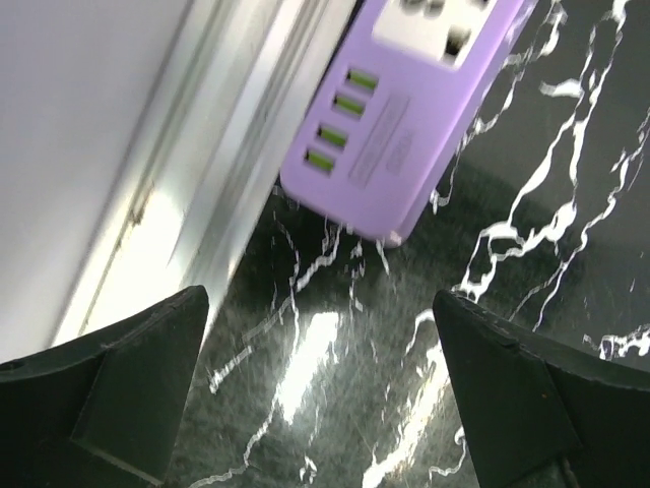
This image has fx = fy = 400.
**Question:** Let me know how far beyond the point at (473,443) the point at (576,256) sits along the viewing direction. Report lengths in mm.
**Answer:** 97

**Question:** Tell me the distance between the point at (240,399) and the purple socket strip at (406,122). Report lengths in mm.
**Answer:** 142

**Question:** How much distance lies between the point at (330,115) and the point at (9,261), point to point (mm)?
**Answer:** 136

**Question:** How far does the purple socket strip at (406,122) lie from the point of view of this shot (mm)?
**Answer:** 130

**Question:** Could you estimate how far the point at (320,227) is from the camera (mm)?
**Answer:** 178

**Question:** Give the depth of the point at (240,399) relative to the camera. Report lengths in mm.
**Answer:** 186

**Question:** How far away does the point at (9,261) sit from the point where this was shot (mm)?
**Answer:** 152

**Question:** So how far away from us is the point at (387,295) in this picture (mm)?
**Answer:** 191

